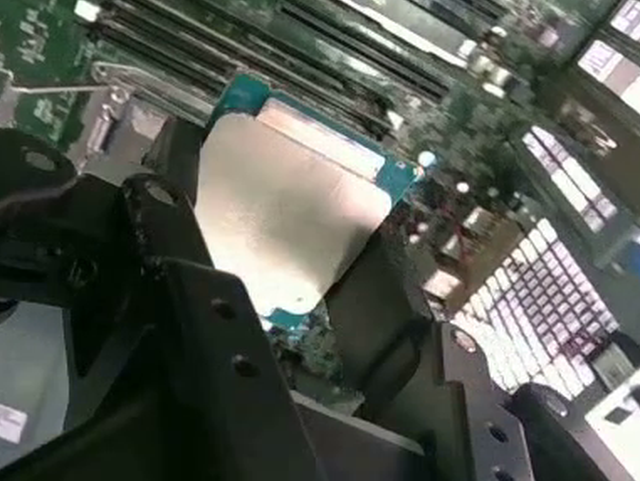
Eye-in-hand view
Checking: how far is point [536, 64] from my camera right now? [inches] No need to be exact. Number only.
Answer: 13
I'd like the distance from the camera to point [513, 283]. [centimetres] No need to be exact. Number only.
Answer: 32
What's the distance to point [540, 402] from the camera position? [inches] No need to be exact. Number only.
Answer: 5
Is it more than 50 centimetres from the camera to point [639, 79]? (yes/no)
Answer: No.
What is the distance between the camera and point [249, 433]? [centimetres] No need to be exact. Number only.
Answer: 7
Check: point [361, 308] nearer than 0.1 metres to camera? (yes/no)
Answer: No.
